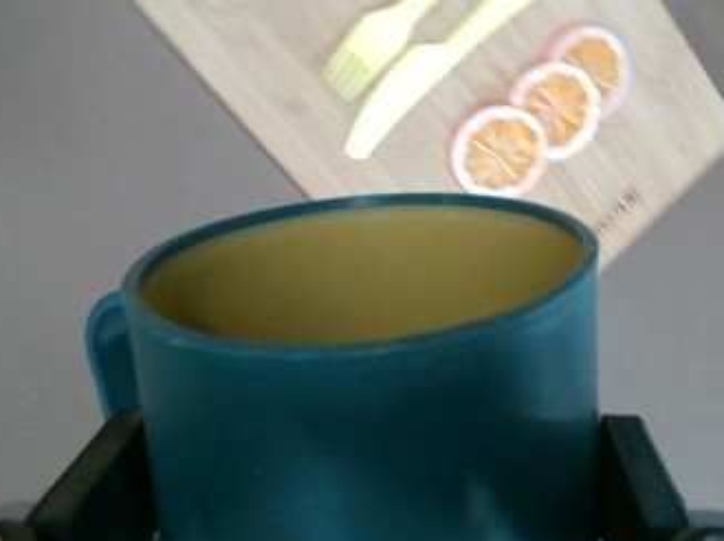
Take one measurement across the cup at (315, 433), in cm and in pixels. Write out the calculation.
True span ≈ 6.8 cm
Edges: (148, 437), (596, 428)
Apparent span = √((596 - 148)² + (437 - 428)²) = 448 px
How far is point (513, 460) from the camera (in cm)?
11.8
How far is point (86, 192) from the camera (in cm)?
44.3
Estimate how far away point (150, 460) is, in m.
0.133
